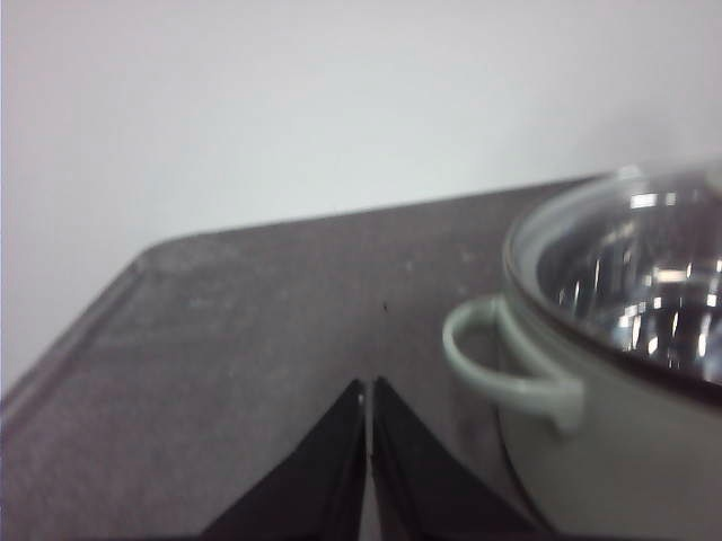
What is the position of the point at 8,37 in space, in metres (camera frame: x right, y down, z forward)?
(-0.462, -0.300, 0.653)

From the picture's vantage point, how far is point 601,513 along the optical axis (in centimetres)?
21.0

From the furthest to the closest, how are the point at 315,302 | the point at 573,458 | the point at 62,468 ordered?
the point at 315,302 → the point at 62,468 → the point at 573,458

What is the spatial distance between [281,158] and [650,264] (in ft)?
1.72

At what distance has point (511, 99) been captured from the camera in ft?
2.31

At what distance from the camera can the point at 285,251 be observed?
68.6 cm

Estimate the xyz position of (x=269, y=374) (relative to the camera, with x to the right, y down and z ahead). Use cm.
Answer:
(-8.8, 9.1, 45.0)

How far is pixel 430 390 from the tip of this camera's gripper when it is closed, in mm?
285

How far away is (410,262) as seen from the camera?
601mm

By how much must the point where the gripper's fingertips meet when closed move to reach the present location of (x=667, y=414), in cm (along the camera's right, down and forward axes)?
(9.6, 1.7, 4.4)

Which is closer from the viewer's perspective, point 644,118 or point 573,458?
point 573,458

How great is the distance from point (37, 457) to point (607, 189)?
0.46 m

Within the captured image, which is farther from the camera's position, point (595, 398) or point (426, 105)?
point (426, 105)

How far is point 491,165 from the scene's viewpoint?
0.75 meters

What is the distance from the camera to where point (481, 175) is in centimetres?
75.2

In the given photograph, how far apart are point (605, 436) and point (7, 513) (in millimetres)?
390

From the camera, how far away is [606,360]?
18.0cm

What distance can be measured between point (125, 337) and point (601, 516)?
0.49 metres

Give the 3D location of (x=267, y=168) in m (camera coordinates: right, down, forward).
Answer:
(-0.146, -0.148, 0.738)

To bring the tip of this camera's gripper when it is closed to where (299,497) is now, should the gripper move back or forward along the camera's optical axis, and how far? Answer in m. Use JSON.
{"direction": "back", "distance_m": 0.048}

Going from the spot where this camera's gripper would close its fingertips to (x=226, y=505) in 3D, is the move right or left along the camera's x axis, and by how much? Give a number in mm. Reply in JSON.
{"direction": "left", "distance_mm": 94}

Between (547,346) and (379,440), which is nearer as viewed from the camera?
(379,440)

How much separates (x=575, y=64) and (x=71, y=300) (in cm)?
82.5

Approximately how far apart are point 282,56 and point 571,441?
24.16 inches

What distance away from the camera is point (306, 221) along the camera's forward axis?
2.565 ft

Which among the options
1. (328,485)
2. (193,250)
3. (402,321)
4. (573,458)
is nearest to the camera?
(328,485)

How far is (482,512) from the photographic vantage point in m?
0.07
